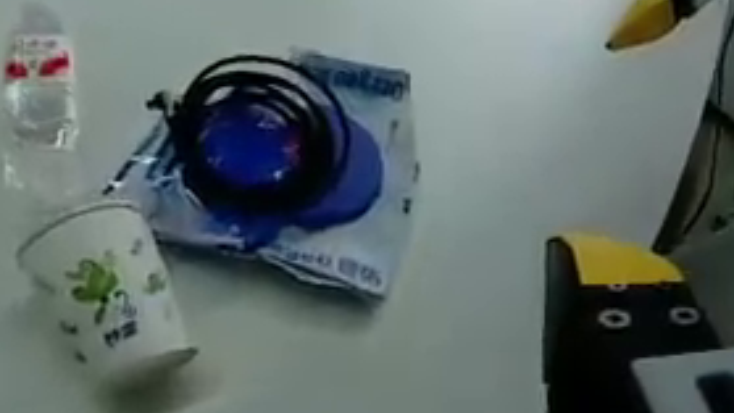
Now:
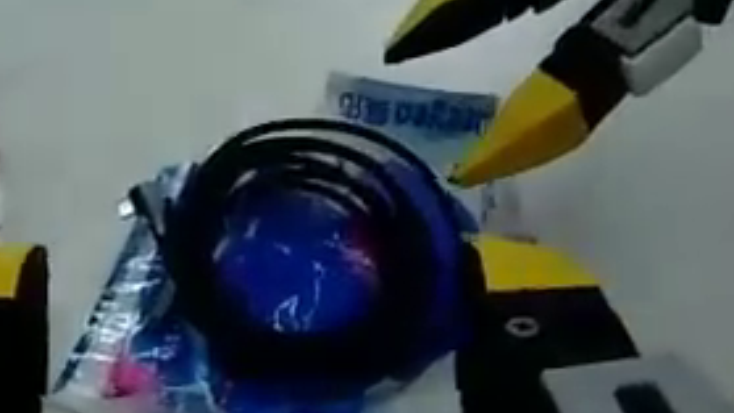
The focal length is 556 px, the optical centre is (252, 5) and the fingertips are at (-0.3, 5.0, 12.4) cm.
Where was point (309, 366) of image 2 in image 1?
[247, 202]
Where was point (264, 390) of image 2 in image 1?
[218, 210]
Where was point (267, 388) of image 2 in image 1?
[220, 209]
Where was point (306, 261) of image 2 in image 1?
[255, 143]
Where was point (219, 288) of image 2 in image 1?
[201, 153]
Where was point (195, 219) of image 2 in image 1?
[191, 114]
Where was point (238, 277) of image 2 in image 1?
[212, 148]
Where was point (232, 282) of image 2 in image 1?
[209, 151]
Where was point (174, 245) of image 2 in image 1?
[177, 126]
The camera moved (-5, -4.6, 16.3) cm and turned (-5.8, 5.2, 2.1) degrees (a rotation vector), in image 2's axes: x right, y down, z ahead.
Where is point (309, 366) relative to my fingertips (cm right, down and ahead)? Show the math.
Same point in image 1: (247, 202)
Lens distortion: too large to triangulate
Depth by eye: about 17.6 cm
Right of the camera: about 2.1 cm
Down from the camera: about 13.6 cm
Offset = (right, down, depth) - fingertips = (2.1, 13.6, 17.6) - (-0.3, 5.0, 12.4) = (2.4, 8.6, 5.2) cm
Between the fingers? no
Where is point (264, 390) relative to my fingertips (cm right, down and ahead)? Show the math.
Same point in image 1: (218, 210)
Lens distortion: too large to triangulate
Depth by eye: about 16.5 cm
Right of the camera: about 0.4 cm
Down from the camera: about 13.9 cm
Offset = (right, down, depth) - fingertips = (0.4, 13.9, 16.5) - (-0.3, 5.0, 12.4) = (0.7, 8.9, 4.1) cm
Between the fingers? no
